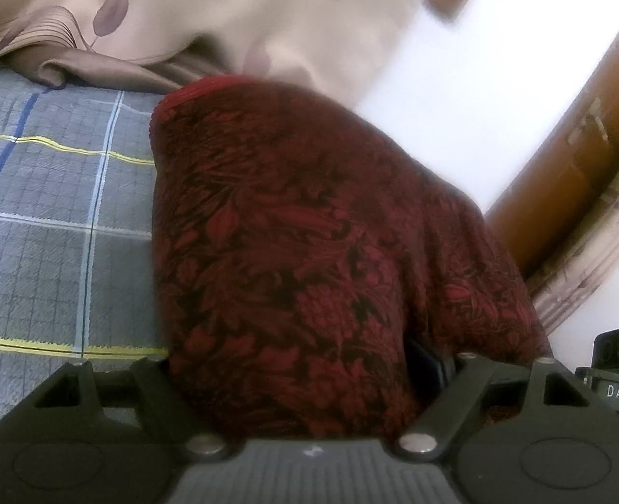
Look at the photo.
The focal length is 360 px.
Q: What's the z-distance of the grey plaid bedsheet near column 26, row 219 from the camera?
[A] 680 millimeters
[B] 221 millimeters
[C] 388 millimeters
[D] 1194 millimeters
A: B
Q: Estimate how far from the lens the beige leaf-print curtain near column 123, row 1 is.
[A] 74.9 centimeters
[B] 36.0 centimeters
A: B
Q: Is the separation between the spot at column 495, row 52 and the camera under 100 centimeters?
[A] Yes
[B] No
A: A
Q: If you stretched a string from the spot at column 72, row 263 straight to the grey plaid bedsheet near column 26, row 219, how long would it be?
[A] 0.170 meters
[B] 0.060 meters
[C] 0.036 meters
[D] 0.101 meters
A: B
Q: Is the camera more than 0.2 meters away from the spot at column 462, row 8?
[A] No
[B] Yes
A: B
